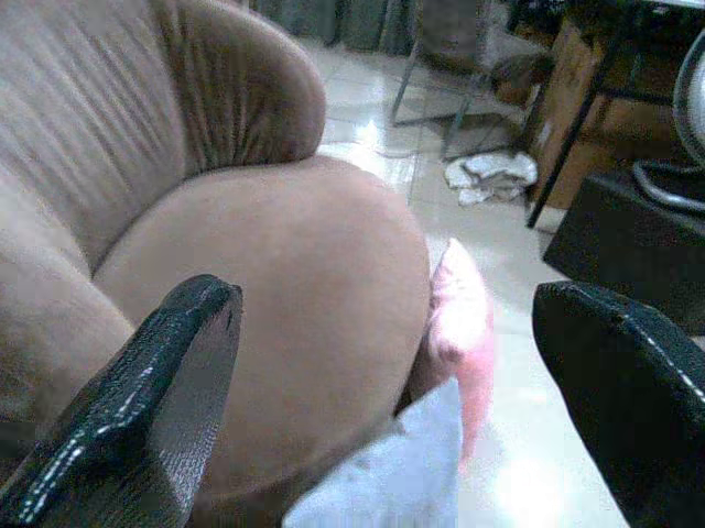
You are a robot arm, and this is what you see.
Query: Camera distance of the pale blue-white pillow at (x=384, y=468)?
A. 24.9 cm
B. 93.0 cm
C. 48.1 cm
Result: C. 48.1 cm
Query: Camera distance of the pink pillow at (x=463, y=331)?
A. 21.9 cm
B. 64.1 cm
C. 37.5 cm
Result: B. 64.1 cm
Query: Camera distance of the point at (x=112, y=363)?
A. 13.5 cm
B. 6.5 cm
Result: B. 6.5 cm
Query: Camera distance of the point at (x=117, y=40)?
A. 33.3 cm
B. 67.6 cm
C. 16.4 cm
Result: B. 67.6 cm
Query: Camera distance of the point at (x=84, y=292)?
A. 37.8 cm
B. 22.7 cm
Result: A. 37.8 cm
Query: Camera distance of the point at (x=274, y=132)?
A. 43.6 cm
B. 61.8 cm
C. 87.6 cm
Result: C. 87.6 cm
